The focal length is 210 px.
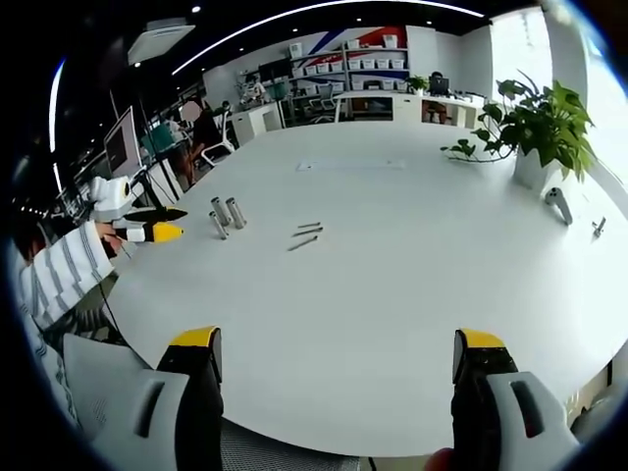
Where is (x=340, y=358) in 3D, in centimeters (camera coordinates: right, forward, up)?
(1.5, 20.1, -12.9)

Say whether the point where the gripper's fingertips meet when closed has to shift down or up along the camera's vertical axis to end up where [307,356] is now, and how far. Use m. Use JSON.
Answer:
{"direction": "down", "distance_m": 0.069}

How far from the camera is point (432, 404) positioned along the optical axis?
0.142 meters

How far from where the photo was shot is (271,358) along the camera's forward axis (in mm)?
209

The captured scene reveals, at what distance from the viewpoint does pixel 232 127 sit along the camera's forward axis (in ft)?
9.408

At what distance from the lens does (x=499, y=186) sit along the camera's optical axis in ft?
1.290

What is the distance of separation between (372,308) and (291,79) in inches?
223.79

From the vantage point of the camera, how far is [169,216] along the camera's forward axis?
0.282 metres

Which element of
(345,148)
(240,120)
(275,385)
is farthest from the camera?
(240,120)

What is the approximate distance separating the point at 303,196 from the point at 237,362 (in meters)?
0.351

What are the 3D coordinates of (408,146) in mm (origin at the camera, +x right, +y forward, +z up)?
(270, 606, 312)

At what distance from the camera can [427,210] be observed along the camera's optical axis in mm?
358

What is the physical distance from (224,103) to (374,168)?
5.044 m

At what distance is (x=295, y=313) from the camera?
9.88 inches

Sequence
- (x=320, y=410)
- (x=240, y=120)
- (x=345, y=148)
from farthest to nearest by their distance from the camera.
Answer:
(x=240, y=120) → (x=345, y=148) → (x=320, y=410)

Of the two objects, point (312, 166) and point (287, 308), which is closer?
point (287, 308)

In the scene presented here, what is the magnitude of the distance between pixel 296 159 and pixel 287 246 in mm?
396

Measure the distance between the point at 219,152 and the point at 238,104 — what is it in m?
3.362

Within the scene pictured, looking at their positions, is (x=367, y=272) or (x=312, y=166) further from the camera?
(x=312, y=166)

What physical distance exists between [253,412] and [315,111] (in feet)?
16.802

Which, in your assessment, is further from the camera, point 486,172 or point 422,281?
point 486,172

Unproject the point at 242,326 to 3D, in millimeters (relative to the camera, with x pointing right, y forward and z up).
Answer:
(-112, 244, -114)

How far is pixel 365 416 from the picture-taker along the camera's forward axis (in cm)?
14.9

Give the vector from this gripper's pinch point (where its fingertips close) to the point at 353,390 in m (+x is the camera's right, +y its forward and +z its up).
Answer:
(0.023, 0.047, -0.092)

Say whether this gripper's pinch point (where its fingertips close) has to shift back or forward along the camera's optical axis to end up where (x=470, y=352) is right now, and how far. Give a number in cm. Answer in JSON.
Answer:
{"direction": "back", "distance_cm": 7.8}

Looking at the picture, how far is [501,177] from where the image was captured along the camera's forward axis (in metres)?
0.428

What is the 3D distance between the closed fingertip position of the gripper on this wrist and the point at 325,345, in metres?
0.107
